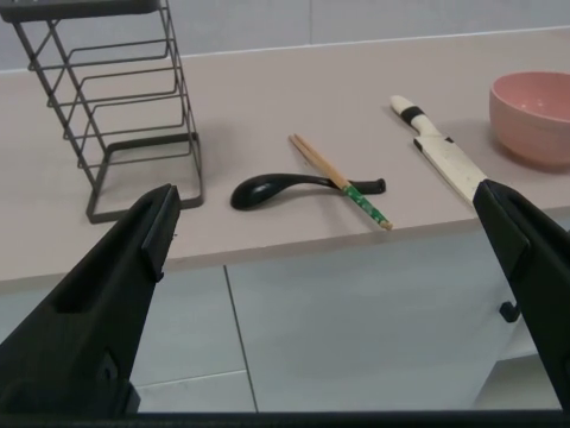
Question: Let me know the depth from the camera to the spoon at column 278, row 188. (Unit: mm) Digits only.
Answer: 399

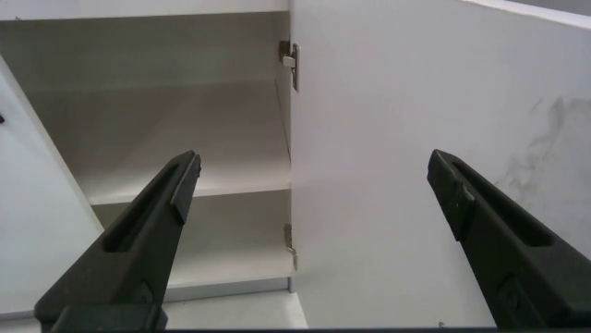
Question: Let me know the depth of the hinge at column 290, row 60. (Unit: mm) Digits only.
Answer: 403

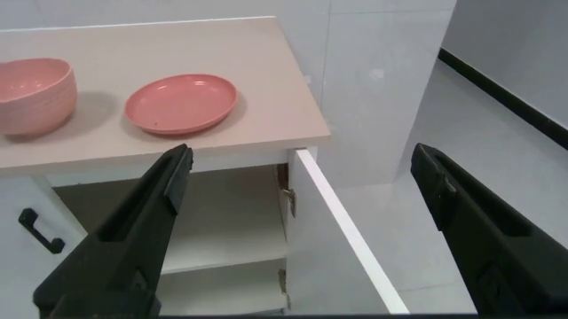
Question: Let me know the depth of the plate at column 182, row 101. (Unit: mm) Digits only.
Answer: 482

